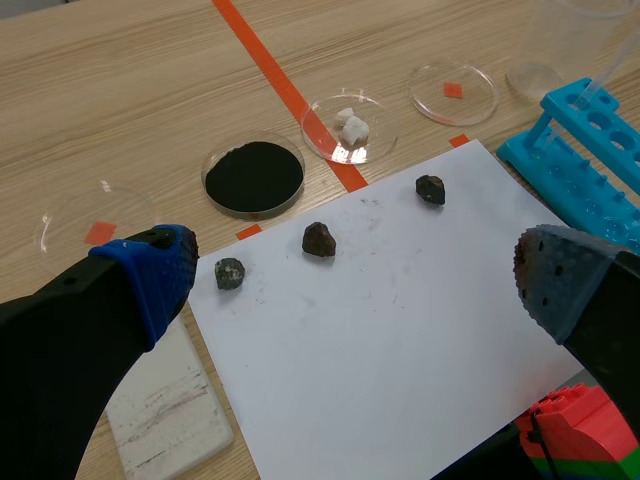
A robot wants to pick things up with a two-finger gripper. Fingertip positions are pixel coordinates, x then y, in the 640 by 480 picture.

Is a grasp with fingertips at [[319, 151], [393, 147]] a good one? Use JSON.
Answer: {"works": false, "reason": "slips"}

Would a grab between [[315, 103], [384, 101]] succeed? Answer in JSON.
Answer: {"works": false, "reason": "misses"}

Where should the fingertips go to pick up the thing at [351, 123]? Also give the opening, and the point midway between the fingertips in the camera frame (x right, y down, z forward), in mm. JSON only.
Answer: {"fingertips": [[341, 98], [360, 164]], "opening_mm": 86, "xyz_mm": [25, -112, 373]}

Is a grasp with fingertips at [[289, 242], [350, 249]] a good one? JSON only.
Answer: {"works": true}

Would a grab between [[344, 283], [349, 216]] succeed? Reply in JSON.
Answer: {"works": false, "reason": "misses"}

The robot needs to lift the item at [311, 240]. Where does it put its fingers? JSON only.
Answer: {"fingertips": [[290, 242], [349, 245]]}

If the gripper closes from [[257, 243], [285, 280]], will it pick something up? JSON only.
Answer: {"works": false, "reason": "misses"}

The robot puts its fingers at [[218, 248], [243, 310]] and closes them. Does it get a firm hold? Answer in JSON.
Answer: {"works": true}

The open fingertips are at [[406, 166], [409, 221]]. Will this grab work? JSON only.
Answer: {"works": false, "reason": "slips"}

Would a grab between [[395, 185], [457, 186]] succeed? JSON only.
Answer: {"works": true}

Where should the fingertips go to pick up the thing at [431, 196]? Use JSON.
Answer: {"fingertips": [[401, 183], [455, 205]]}

